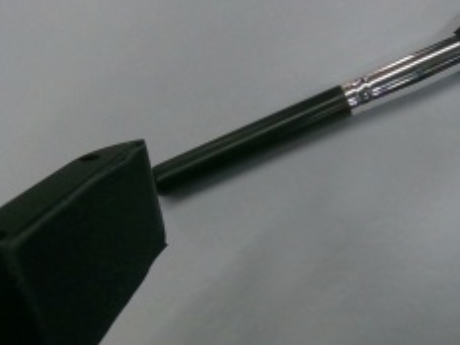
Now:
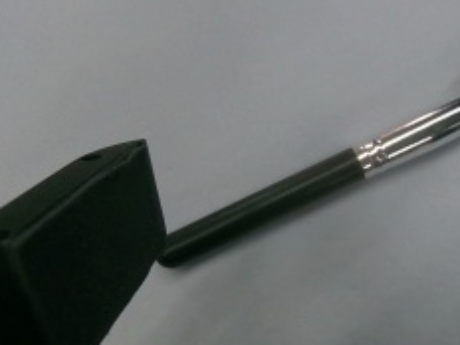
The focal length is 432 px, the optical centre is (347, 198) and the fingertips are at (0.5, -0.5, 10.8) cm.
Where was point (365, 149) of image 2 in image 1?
[352, 86]
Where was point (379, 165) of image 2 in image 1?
[365, 102]
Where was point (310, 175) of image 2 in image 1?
[298, 108]
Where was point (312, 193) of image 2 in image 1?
[300, 128]
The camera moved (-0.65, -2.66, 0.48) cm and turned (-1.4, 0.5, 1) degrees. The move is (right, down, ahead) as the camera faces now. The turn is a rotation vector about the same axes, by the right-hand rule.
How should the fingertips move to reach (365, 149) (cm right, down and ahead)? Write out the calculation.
In image 1: (352, 86)
Lens distortion: small
Corrected for the turn = (352, 86) rotated by (1.4, -0.5, -1) degrees = (346, 75)
Parallax in y = 75 − 149 = -74 px
Pixels from centre = 75 − 198 = -123 px
Depth = (focal length × move down − pixels from centre × move ahead) / parallax = (432 × (-2.66) − (-123) × 0.48) / (-74) = (-1149.12 − (-59.04)) / (-74) = -1090.08 / (-74) = 14.7 cm
Right of the camera = (x − centre x) × depth / focal length = (365 − 347) × 14.7 / 432 = 0.6 cm
Down from the camera = (y − centre y) × depth / focal length = (149 − 198) × 14.7 / 432 = -1.7 cm
Offset = (right, down, depth) − fingertips = (0.6, -1.7, 14.7) − (0.5, -0.5, 10.8) = (0.1, -1.2, 3.9) cm
Between the fingers? no
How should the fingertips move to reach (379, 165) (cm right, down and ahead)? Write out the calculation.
In image 1: (365, 102)
Lens distortion: small
Corrected for the turn = (365, 102) rotated by (1.4, -0.5, -1) degrees = (360, 91)
Parallax in y = 91 − 165 = -74 px
Pixels from centre = 91 − 198 = -107 px
Depth = (focal length × move down − pixels from centre × move ahead) / parallax = (432 × (-2.66) − (-107) × 0.48) / (-74) = (-1149.12 − (-51.36)) / (-74) = -1097.76 / (-74) = 14.8 cm
Right of the camera = (x − centre x) × depth / focal length = (379 − 347) × 14.8 / 432 = 1.1 cm
Down from the camera = (y − centre y) × depth / focal length = (165 − 198) × 14.8 / 432 = -1.1 cm
Offset = (right, down, depth) − fingertips = (1.1, -1.1, 14.8) − (0.5, -0.5, 10.8) = (0.6, -0.6, 4.0) cm
Between the fingers? no
